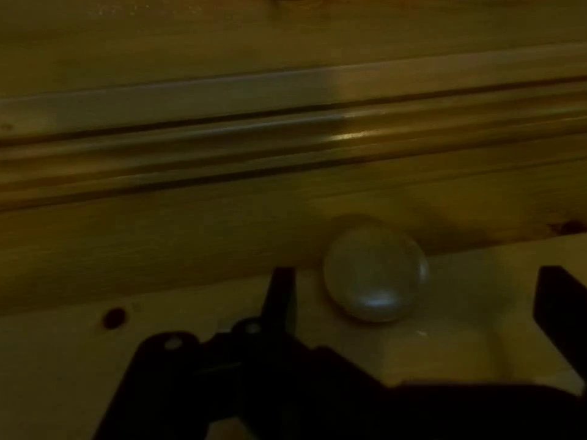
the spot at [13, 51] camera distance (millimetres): 278
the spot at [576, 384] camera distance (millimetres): 171
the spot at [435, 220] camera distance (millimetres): 220
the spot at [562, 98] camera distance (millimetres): 251
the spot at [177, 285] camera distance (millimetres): 204
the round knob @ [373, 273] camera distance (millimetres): 188
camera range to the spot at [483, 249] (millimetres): 205
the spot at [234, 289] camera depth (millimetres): 200
